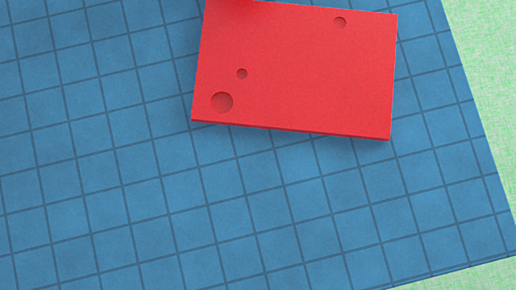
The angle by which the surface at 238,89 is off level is 0 degrees.
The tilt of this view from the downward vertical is 11 degrees.
